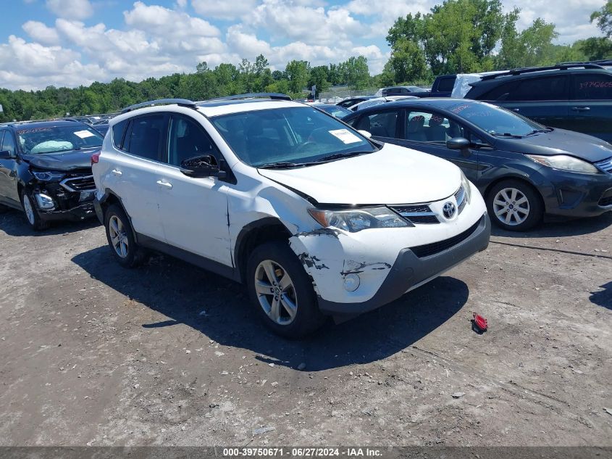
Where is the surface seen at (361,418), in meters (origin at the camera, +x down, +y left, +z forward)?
(1.14, -0.34, 3.15)

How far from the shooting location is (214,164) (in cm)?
453

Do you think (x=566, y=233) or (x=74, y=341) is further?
(x=566, y=233)

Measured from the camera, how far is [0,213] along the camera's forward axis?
10875mm

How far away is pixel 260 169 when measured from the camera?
4266 millimetres

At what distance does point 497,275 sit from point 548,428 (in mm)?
2361

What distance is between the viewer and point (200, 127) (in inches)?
189

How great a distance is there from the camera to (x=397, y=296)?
3729 millimetres

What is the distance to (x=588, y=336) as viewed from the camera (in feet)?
12.4

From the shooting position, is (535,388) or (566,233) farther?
(566,233)

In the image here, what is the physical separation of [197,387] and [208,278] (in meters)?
2.24

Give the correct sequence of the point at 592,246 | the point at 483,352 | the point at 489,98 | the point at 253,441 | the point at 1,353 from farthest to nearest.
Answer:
1. the point at 489,98
2. the point at 592,246
3. the point at 1,353
4. the point at 483,352
5. the point at 253,441

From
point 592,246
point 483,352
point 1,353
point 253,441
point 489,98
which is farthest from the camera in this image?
point 489,98

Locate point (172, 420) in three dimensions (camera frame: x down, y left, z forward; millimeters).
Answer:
(1223, 856, 3359)

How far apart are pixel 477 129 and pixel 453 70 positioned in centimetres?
5741

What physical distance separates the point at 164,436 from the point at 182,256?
2194 millimetres

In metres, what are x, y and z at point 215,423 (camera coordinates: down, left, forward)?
(1.21, 0.57, 3.28)

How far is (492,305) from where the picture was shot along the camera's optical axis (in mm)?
4438

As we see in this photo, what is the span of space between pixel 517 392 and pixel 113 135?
5.18 m

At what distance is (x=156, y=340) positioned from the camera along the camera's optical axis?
4.50 m

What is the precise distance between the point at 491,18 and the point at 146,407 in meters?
72.7

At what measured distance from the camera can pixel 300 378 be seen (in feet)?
12.0

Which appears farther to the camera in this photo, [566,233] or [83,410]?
[566,233]
